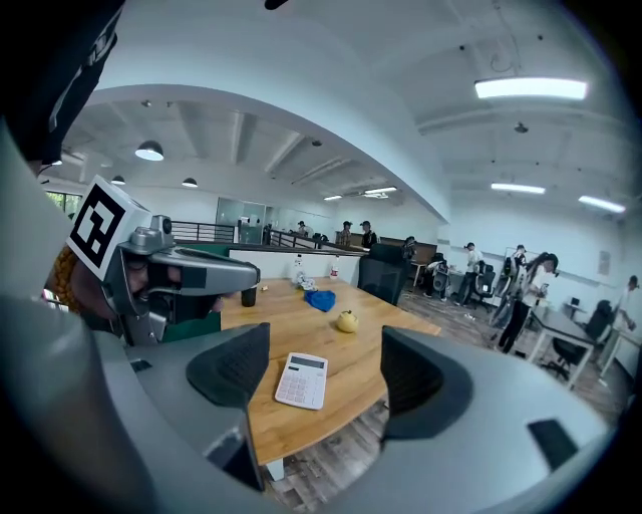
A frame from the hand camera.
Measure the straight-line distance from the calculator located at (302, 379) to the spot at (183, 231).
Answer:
~629cm
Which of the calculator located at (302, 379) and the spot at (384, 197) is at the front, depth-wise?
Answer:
The calculator located at (302, 379) is the nearer one.
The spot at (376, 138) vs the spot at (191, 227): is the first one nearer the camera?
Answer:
Yes.
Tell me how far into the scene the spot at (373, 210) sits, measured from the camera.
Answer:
Around 559cm.
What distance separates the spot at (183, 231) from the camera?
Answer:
It's roughly 417cm from the lens.
